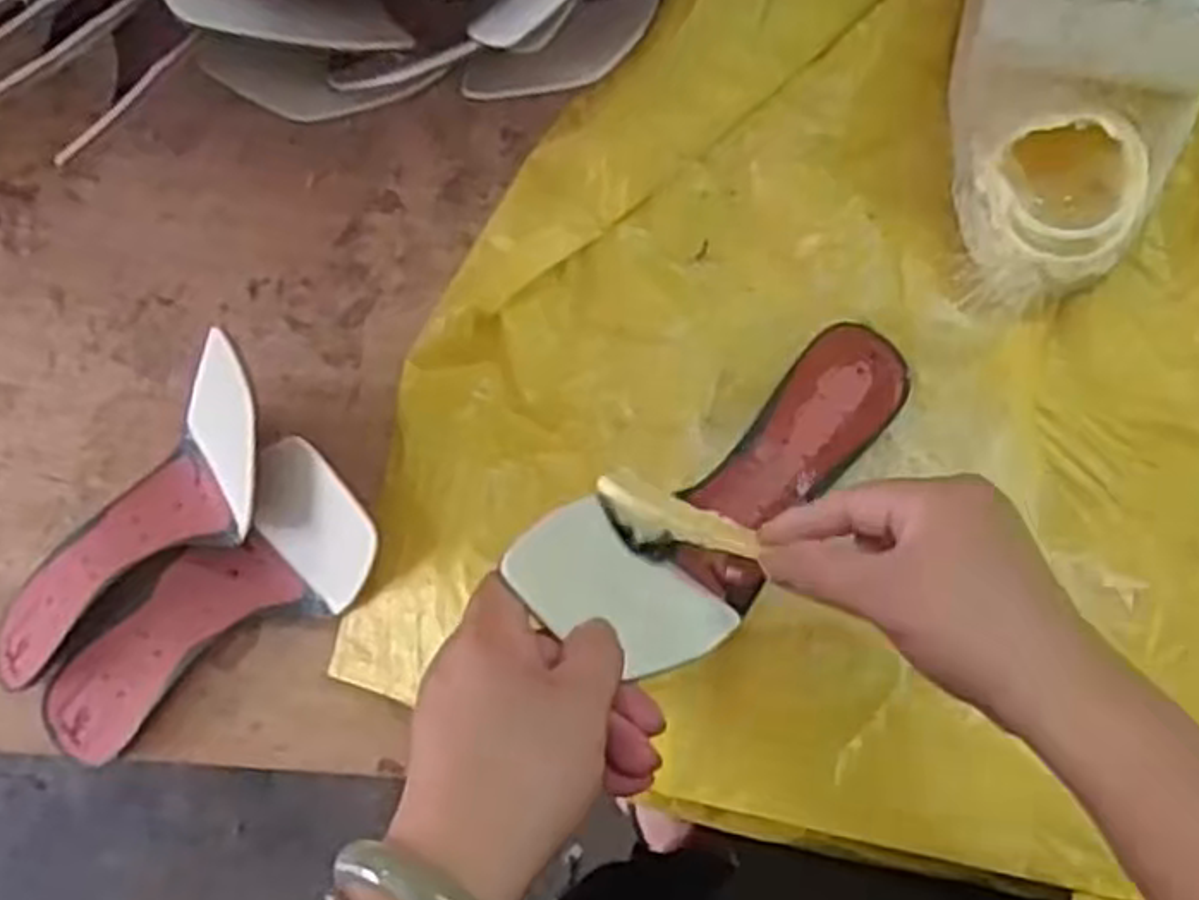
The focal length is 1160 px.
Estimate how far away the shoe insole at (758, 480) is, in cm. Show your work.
Edge pixels: (533, 617), (908, 368)
Physical size ~ 20.0 cm
Size in the image = sqrt((908 - 533)**2 + (617 - 368)**2) = 450 px
Distance = focal length * physical size / size in the image = 1160 * 20.0 / 450 = 51.6 cm
